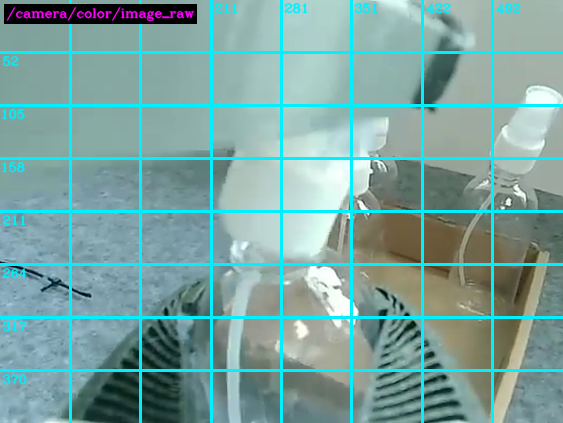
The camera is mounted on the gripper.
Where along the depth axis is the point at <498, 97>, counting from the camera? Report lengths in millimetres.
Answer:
415
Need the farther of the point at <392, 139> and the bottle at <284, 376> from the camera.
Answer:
point at <392, 139>
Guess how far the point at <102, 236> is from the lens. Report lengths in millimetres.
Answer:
397
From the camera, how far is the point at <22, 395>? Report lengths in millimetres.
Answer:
269
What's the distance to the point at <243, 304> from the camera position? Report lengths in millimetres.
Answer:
101
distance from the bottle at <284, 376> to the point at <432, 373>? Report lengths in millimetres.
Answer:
31
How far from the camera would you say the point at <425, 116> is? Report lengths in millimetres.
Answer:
462
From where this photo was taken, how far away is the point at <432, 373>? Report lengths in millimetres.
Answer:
87
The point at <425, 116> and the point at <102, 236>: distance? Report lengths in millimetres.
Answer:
322
